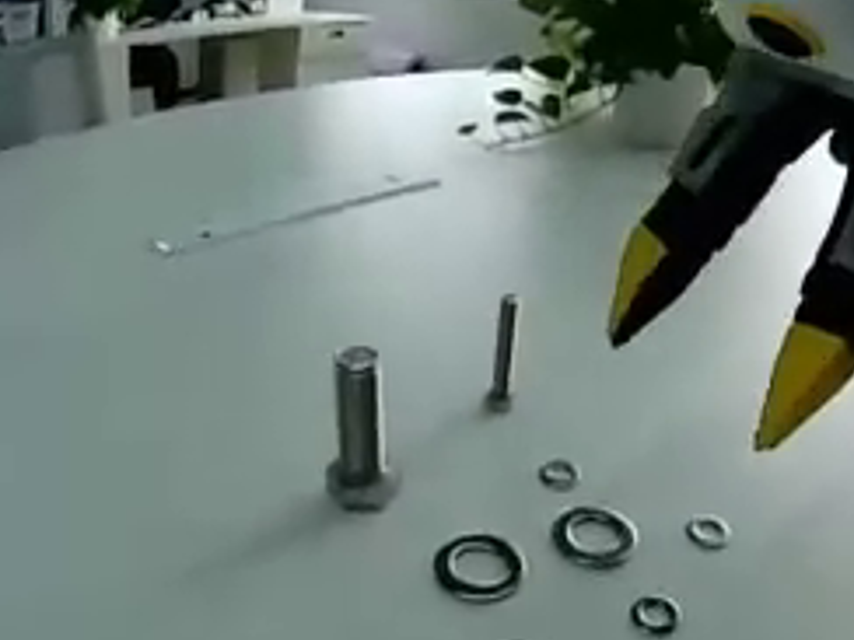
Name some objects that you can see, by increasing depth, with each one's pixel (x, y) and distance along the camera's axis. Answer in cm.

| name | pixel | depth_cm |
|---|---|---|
| large metal bolt | [358, 477] | 30.3 |
| white desk | [246, 54] | 301.4 |

